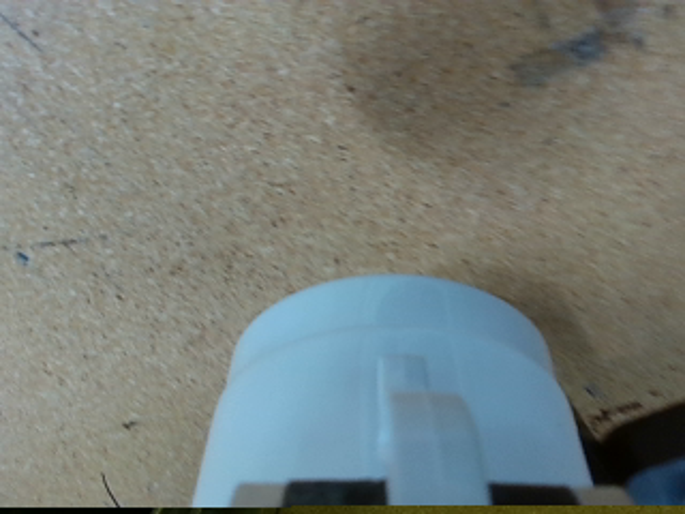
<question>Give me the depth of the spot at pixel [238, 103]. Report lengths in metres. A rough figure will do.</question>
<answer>Depth: 0.23 m.</answer>
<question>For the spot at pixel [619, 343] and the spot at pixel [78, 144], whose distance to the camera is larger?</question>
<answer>The spot at pixel [619, 343] sits farther back.</answer>
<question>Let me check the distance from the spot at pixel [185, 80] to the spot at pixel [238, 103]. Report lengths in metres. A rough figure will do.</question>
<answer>The distance is about 0.02 m.</answer>
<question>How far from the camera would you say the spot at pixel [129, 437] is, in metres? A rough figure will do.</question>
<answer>It's about 0.36 m away.</answer>
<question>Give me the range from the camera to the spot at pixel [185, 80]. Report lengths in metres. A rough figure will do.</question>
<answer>Depth: 0.22 m.</answer>
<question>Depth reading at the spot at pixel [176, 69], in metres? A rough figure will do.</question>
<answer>Somewhere near 0.22 m.</answer>
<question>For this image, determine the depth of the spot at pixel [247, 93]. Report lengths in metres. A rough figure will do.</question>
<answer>Close to 0.23 m.</answer>
